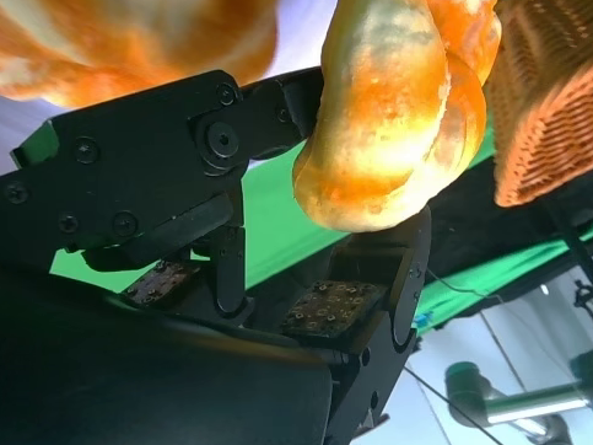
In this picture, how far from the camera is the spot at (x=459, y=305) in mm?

960

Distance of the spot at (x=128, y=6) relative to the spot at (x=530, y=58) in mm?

203

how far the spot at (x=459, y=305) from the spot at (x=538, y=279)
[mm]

299

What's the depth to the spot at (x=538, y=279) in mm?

1115

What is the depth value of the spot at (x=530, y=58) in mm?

242

